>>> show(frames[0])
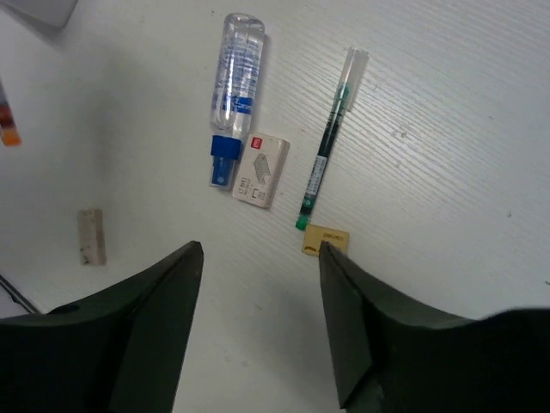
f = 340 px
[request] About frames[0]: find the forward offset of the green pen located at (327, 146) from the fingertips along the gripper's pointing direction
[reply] ~11.8 centimeters
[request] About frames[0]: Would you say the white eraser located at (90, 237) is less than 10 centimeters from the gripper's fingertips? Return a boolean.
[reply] false
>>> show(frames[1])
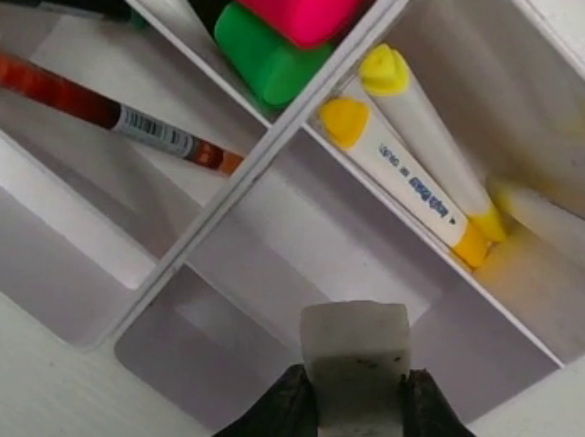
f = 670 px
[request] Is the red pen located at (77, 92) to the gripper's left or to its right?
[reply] left
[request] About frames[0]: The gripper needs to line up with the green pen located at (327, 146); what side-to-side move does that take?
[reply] right by 4.5 centimeters
